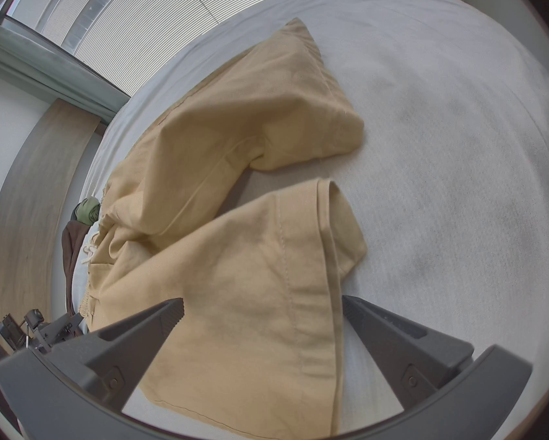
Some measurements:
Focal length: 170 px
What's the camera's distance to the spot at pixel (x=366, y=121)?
Around 98 millimeters
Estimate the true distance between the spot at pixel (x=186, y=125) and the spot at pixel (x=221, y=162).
Around 31 millimeters
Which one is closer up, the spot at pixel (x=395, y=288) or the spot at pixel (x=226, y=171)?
The spot at pixel (x=395, y=288)
